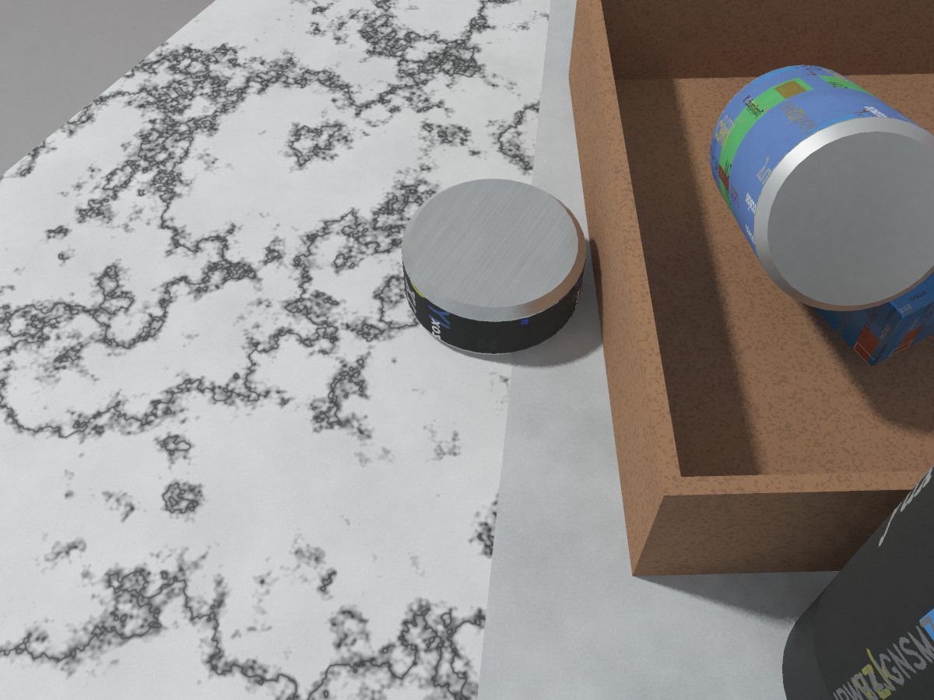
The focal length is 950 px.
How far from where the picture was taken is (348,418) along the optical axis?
422 millimetres

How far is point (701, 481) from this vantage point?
0.321 meters

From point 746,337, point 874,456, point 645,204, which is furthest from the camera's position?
point 645,204

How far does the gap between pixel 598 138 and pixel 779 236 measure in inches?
4.78

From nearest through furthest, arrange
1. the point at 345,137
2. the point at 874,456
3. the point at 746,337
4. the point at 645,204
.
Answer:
the point at 874,456 < the point at 746,337 < the point at 645,204 < the point at 345,137

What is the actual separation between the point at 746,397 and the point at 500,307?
118mm

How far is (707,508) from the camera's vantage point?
328 mm

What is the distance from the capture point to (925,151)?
0.330 meters

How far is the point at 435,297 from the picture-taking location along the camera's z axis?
41.8 centimetres

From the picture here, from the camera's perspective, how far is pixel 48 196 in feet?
1.632

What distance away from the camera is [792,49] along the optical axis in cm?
52.8

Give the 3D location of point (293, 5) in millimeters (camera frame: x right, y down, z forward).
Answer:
(-107, -213, 586)

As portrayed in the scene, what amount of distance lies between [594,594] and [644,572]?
0.022 meters

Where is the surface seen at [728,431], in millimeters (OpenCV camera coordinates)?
(114, 36, 414)

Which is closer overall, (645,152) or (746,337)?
(746,337)

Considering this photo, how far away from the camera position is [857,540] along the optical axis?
14.02 inches

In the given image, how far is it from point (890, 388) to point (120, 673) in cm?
34.5

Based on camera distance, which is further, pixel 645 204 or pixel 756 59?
pixel 756 59

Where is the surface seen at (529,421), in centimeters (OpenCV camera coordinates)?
(2.8, 3.2, 42.1)

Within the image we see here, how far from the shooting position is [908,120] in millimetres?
338

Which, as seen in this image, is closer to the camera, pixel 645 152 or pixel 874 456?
pixel 874 456

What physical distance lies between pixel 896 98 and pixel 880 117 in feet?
0.762
